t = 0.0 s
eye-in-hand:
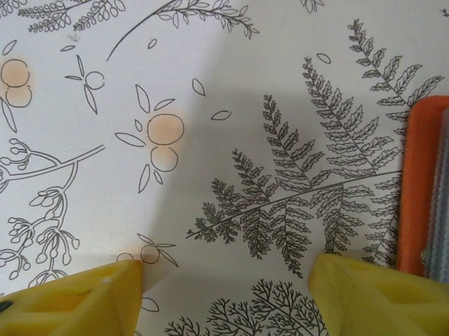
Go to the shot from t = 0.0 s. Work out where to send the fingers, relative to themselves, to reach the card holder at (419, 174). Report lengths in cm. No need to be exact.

The move that takes the tool tip to the card holder at (419, 174), in its own frame, is 6 cm right, 3 cm up and 1 cm forward.

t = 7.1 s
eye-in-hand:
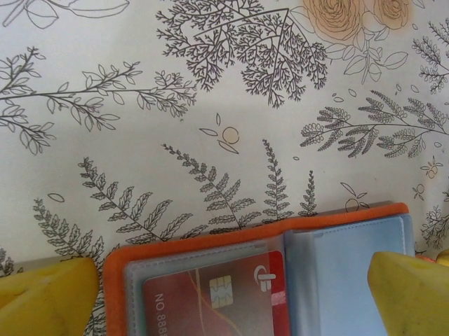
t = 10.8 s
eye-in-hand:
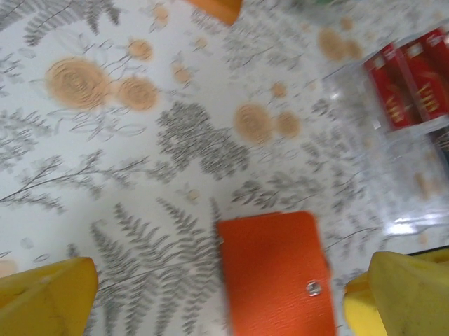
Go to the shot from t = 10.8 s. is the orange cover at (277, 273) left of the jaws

Nope

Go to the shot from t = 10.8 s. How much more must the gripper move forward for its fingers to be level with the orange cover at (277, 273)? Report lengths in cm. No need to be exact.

Depth-wise, along the approach, the orange cover at (277, 273) lies in front of the fingers by 7 cm.

